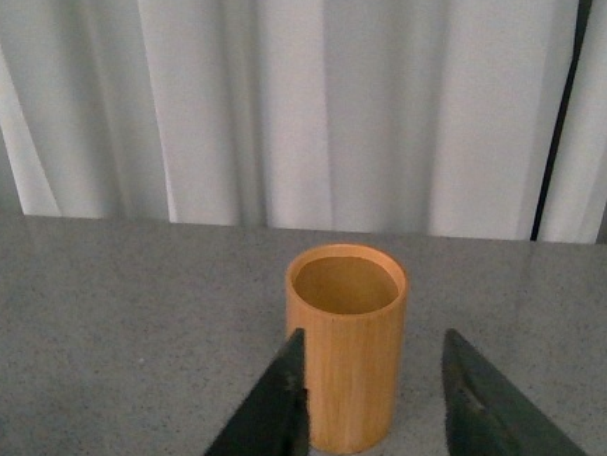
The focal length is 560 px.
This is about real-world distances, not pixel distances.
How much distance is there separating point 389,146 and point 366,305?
0.888 ft

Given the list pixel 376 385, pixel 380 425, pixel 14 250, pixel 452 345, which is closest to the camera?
pixel 452 345

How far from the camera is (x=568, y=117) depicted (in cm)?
58.7

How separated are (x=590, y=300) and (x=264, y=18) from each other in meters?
0.436

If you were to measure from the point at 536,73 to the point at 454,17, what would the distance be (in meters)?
0.098

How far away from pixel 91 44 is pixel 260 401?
648 millimetres

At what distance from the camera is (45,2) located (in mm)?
566

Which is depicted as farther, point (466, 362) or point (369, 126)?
point (369, 126)

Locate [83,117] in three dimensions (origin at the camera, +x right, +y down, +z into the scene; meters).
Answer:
(-0.257, -0.130, 0.655)

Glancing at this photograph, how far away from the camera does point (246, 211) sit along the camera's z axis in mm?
715

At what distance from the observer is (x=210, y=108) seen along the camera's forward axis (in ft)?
2.016

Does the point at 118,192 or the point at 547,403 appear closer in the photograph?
the point at 547,403

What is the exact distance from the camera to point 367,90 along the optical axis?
1.920ft

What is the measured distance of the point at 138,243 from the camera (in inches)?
25.91

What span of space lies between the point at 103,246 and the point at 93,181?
9.6 centimetres

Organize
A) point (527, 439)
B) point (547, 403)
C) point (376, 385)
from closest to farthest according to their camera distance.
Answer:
1. point (527, 439)
2. point (376, 385)
3. point (547, 403)

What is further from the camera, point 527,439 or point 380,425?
point 380,425

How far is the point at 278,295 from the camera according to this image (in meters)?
0.569

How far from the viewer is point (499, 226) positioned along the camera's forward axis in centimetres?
64.7

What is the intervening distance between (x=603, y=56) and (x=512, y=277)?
0.238 m

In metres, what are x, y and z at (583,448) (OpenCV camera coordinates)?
(0.203, 0.160, 0.399)

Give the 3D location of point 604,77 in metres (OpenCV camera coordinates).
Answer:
(0.299, -0.149, 0.540)

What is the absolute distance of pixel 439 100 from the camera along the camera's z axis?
23.11 inches
